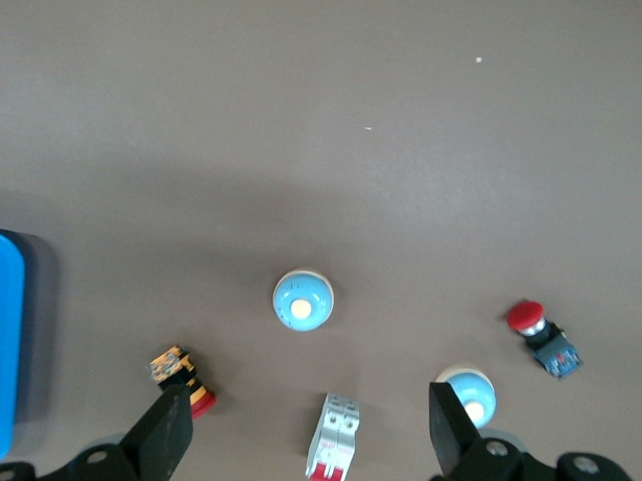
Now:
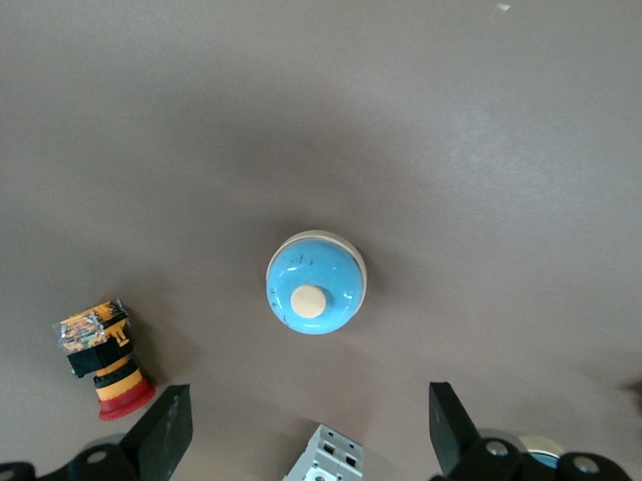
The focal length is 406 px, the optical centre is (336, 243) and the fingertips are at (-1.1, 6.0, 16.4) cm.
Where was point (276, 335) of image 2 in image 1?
[286, 339]
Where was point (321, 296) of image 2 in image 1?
[307, 305]
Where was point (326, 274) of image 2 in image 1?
[308, 291]
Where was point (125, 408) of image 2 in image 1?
[196, 413]
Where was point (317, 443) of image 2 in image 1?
[328, 407]
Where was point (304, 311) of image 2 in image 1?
[300, 315]
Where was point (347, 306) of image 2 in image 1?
[324, 308]
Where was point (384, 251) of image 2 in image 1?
[340, 271]
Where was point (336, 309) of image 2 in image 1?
[318, 310]
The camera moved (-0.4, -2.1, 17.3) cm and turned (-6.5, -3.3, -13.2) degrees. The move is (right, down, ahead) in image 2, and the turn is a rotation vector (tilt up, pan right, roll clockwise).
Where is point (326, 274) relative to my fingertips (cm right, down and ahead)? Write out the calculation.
In image 1: (308, 291)
Lens distortion: small
Without the rotation = (308, 291) rotated by (6.5, 3.3, 13.2) degrees = (326, 240)
Disparity in y = 240 - 274 = -34 px
Pixels from centre = 240 - 243 = -3 px
Depth = (focal length · move down - pixels from centre · move ahead) / disparity = (406 · (-2.1) - (-3) · 17.3) / (-34) = (-852.6 - (-51.9)) / (-34) = -800.7 / (-34) = 23.6 cm
Right of the camera = (x - centre x) · depth / focal length = (326 - 336) · 23.6 / 406 = -0.6 cm
Down from the camera = (y - centre y) · depth / focal length = (274 - 243) · 23.6 / 406 = 1.8 cm
From the fingertips = (right, down, depth) - fingertips = (-0.6, 1.8, 23.6) - (-1.1, 6.0, 16.4) = (0.5, -4.2, 7.2) cm
Between the fingers? no
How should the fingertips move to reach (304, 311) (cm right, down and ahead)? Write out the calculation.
In image 1: (300, 315)
Lens distortion: small
Without the rotation = (300, 315) rotated by (6.5, 3.3, 13.2) degrees = (314, 261)
Disparity in y = 261 - 311 = -50 px
Pixels from centre = 261 - 243 = 18 px
Depth = (focal length · move down - pixels from centre · move ahead) / disparity = (406 · (-2.1) - 18 · 17.3) / (-50) = (-852.6 - 311.4) / (-50) = -1164 / (-50) = 23.3 cm
Right of the camera = (x - centre x) · depth / focal length = (304 - 336) · 23.3 / 406 = -1.8 cm
Down from the camera = (y - centre y) · depth / focal length = (311 - 243) · 23.3 / 406 = 3.9 cm
From the fingertips = (right, down, depth) - fingertips = (-1.8, 3.9, 23.3) - (-1.1, 6.0, 16.4) = (-0.7, -2.1, 6.9) cm
Between the fingers? no
